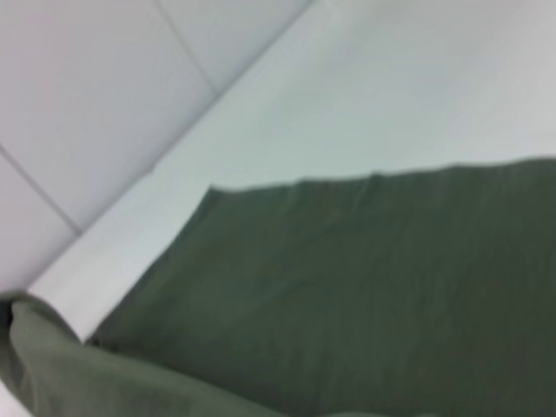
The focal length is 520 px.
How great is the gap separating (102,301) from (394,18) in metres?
0.613

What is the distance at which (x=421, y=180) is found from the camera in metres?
0.477

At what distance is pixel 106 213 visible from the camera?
92.2cm

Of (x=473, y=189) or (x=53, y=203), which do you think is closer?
(x=473, y=189)

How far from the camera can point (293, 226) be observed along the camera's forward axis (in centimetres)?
53.8

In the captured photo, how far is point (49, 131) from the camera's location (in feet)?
2.916

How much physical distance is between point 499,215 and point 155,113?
76.4cm

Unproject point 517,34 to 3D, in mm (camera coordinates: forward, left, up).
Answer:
(586, -258, 194)

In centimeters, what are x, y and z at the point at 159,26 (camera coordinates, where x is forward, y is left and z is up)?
(100.8, 23.4, 34.9)

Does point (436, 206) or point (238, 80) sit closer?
point (436, 206)

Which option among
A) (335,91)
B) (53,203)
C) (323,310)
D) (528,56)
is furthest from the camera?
(53,203)

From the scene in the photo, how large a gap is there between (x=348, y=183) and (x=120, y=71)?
1.966ft

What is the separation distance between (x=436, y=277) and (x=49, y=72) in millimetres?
764

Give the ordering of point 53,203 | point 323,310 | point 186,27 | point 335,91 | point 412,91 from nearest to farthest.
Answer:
point 323,310, point 412,91, point 335,91, point 53,203, point 186,27

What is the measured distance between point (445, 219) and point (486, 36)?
0.316 metres

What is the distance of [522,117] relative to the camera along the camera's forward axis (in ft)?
1.529

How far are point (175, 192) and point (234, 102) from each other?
268 millimetres

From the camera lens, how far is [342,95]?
73.0 cm

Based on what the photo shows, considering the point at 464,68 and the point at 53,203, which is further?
the point at 53,203

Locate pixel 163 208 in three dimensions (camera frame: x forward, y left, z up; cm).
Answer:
(78.8, 17.8, 0.2)

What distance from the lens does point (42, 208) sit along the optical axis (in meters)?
0.884

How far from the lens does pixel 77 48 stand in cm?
91.3

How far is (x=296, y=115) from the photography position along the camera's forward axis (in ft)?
2.537
